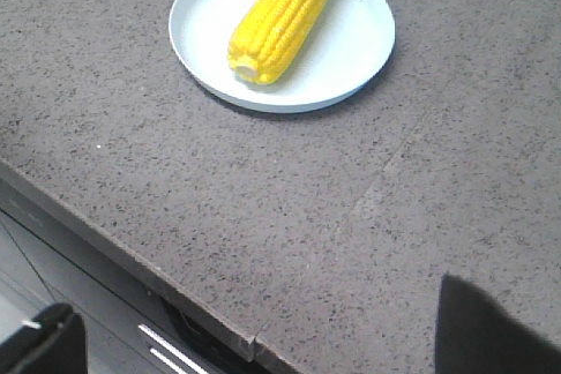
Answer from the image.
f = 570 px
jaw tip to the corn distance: 33 cm
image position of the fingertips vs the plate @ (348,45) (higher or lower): lower
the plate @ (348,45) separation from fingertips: 40 cm
